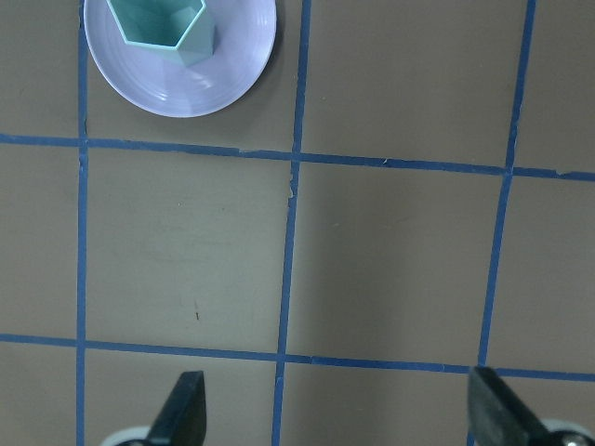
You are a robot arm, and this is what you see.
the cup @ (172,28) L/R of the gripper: left
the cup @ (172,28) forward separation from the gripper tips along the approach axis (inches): 13
